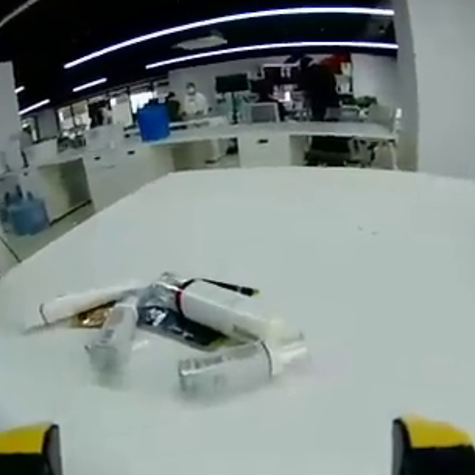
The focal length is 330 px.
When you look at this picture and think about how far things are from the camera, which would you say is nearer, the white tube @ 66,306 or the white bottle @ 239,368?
The white bottle is closer to the camera.

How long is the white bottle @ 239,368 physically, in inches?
Roughly 4.6 inches.

